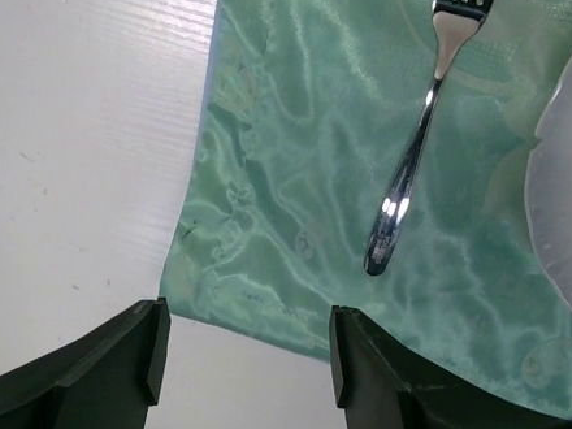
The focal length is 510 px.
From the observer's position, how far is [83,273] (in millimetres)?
342

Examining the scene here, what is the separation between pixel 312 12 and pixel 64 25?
14.1 cm

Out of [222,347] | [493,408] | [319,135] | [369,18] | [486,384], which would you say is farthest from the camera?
[222,347]

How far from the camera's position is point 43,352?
371mm

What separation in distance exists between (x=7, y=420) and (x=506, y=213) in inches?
10.18

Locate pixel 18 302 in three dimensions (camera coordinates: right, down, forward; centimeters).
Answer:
(-19.5, 6.4, 36.0)

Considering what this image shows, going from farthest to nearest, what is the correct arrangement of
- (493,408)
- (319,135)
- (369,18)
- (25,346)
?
(25,346) → (319,135) → (369,18) → (493,408)

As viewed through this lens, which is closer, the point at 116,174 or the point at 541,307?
the point at 541,307

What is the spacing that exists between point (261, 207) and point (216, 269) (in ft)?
0.167

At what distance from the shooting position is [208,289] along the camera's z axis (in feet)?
1.051

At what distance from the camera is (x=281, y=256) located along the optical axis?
30.6cm

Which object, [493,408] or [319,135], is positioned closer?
[493,408]

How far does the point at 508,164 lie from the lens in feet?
0.869

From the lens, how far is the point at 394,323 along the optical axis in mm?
303

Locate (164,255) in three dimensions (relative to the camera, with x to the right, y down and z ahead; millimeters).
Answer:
(-78, 27, 326)

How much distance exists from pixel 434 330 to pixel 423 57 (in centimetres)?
15.2

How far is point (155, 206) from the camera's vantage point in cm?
31.6

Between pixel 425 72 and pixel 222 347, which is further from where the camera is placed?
pixel 222 347

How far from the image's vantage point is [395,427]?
0.080m

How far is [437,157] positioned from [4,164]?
0.875 ft

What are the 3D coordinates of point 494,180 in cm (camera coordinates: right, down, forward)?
(10.7, -1.7, 26.8)

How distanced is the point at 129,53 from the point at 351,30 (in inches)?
4.85

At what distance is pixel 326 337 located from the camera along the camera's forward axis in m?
0.316
